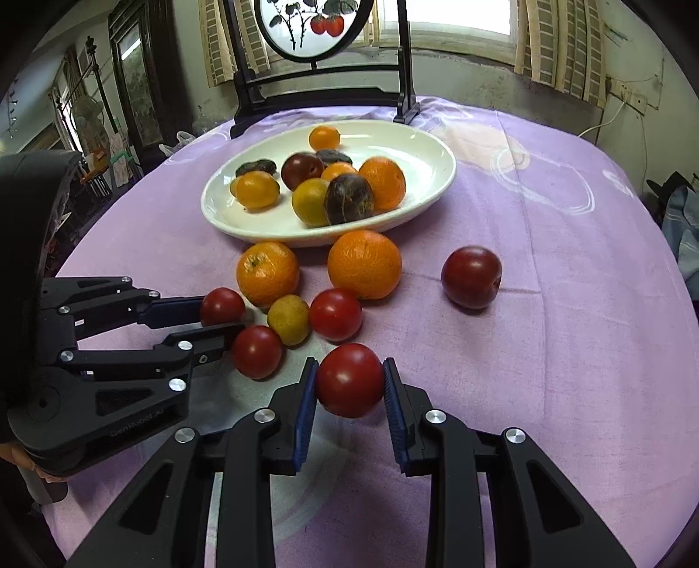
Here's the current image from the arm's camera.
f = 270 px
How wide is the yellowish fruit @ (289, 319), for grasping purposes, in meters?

0.024 meters

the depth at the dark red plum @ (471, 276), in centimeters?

14.3 centimeters.

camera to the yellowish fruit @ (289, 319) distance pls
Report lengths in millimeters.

147 millimeters or so.

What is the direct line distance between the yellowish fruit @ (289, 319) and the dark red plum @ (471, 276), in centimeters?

approx 10.6 centimeters

